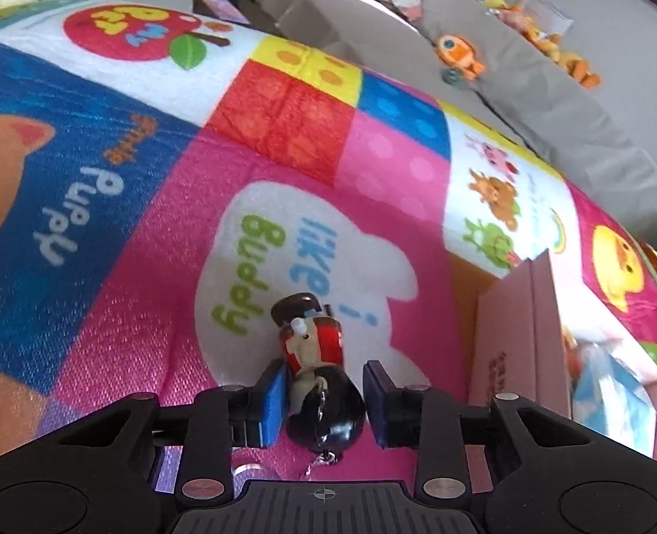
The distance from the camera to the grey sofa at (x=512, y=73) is 46 inches.
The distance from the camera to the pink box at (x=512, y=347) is 8 inches.
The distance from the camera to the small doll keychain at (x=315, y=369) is 5 inches.
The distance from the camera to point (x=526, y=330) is 8 inches.
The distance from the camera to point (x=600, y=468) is 2 inches.
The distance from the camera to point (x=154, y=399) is 3 inches.
